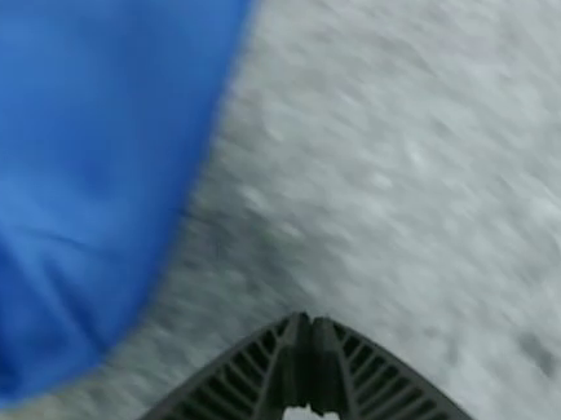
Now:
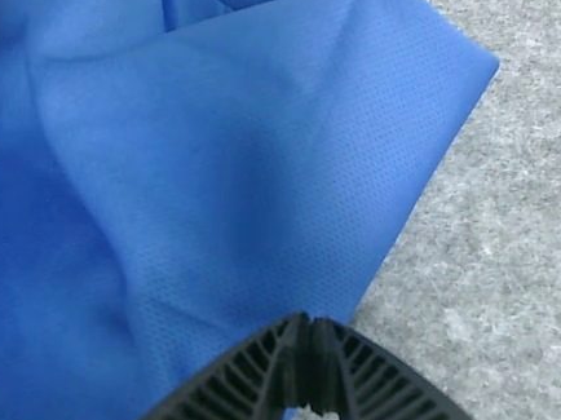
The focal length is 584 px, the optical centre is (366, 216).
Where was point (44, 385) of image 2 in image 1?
out of view
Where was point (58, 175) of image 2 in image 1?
out of view
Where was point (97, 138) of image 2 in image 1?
out of view
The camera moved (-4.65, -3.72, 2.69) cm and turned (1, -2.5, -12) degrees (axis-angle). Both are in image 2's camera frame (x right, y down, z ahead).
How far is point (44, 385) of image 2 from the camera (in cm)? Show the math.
Match in image 1: out of view, so can't triangulate
Depth ~ 15.6 cm
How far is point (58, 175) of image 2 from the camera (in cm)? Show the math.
Match in image 1: out of view, so can't triangulate
Depth ~ 16.5 cm
